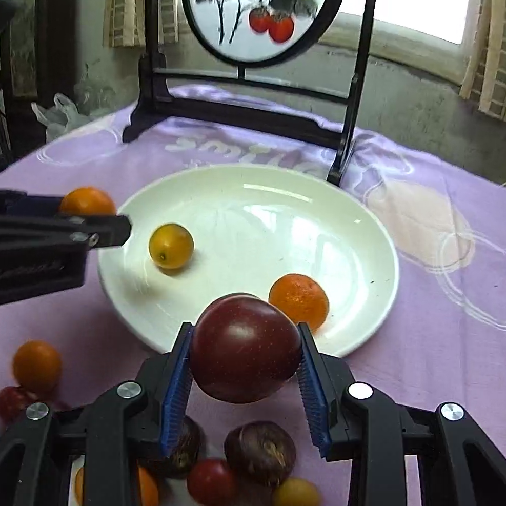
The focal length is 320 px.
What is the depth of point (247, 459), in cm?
13.8
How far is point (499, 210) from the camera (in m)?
0.365
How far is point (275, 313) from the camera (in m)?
0.103
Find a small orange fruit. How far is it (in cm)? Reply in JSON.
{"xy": [85, 199], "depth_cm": 15.8}
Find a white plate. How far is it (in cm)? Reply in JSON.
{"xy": [259, 224], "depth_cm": 31.8}
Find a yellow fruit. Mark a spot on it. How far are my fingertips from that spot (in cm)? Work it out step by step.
Where the fingertips would meet: pixel (248, 339), depth ≈ 12.9 cm
Yellow fruit: pixel (171, 241), depth ≈ 24.4 cm
Forward = object depth − fingertip depth = 24.4 − 12.9 = 11.5 cm
Right of the fingertips ≈ -5.9 cm
Down from the fingertips ≈ -4.5 cm
Straight-line distance = √(forward² + right² + down²) = √(11.5² + (-5.9)² + (-4.5)²) = 13.7 cm
